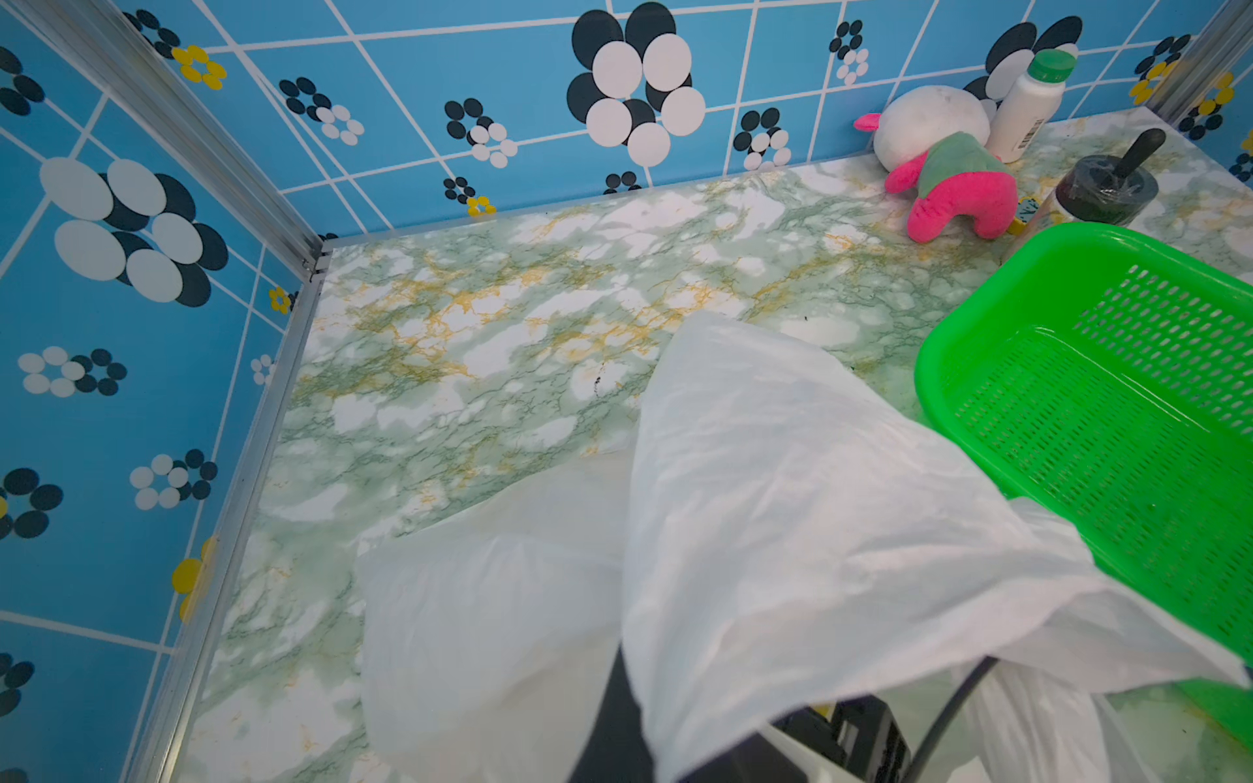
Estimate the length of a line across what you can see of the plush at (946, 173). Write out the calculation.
True span ≈ 17.2 cm
Opposite edges: (907, 93), (976, 234)
Span in pixels = √((976 - 907)² + (234 - 93)²) = 157 px
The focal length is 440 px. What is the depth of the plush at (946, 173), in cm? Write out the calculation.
Depth = focal length × true span / span in pixels = 440 × 17.2 / 157 = 48.2 cm
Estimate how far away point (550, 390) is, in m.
0.433
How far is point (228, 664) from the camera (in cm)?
33.4
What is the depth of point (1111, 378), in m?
0.398
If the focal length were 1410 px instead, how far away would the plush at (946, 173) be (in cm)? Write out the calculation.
Depth = focal length × true span / span in pixels = 1410 × 17.2 / 157 = 154.5 cm
